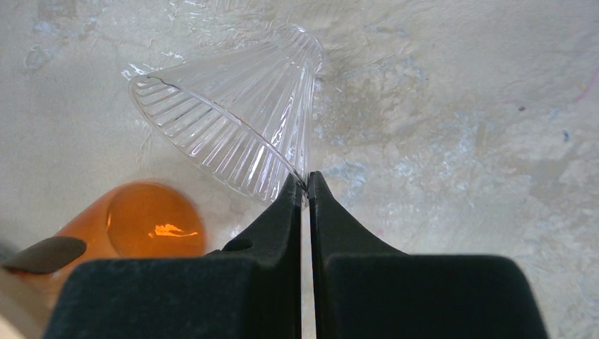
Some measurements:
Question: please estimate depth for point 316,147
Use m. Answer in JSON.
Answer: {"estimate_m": 0.21}

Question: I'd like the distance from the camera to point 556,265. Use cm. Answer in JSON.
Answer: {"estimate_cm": 22}

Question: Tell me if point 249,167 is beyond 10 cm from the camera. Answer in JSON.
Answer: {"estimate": true}

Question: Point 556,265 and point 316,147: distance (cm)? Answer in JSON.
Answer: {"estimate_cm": 19}

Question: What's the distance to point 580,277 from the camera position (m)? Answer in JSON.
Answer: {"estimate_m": 0.22}

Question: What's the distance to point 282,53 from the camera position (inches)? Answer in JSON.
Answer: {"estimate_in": 8}

